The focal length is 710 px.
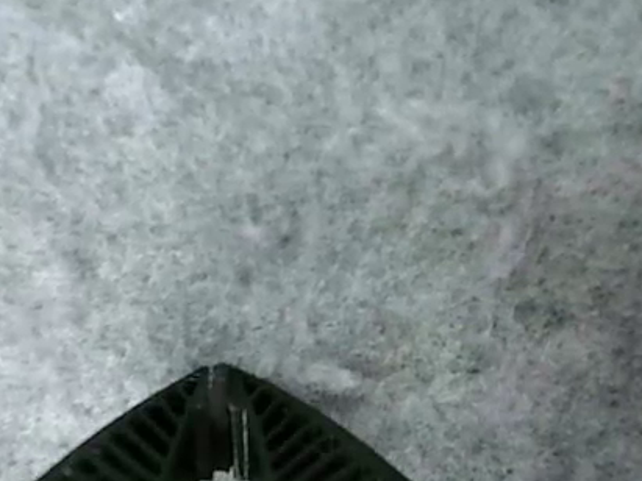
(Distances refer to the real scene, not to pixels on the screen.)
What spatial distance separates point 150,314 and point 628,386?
7.9 centimetres

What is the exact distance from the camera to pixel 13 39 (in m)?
0.10

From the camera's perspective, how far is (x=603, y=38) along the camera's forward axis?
105 millimetres

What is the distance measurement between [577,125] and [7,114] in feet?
0.27

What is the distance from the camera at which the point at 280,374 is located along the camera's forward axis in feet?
0.38

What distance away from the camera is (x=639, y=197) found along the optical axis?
0.369 feet

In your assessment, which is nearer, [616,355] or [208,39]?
[208,39]

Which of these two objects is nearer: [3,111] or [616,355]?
[3,111]

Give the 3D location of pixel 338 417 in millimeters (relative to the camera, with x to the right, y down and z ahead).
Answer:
(3, 30, 119)

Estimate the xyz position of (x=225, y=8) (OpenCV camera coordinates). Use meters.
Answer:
(-0.013, -0.032, 0.099)

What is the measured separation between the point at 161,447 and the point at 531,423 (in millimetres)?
62

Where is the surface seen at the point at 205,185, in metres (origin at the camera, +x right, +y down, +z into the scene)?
(-0.017, -0.008, 0.106)

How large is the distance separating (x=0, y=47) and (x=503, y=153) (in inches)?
2.91

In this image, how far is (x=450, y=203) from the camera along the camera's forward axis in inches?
4.33

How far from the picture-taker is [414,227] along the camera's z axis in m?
0.11

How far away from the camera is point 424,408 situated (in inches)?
4.72

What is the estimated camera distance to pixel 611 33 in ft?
0.34

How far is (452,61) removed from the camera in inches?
4.10

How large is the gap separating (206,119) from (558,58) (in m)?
0.05
